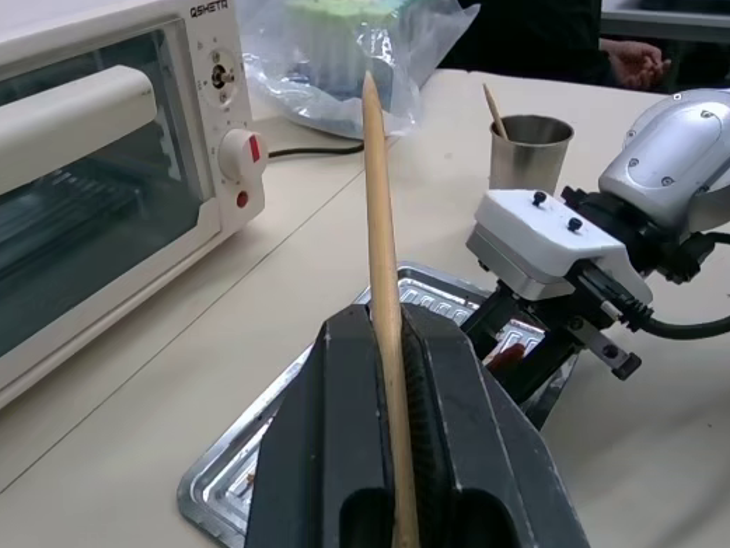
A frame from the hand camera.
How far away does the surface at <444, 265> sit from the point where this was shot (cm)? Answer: 43.2
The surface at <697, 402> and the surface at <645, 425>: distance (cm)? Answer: 3.9
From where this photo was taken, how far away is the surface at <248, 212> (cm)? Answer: 43.4
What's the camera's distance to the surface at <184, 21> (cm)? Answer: 32.0
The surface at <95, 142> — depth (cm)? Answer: 24.7
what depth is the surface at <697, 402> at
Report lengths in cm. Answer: 31.5
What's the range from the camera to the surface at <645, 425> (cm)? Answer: 30.2
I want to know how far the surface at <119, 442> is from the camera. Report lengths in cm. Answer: 29.6
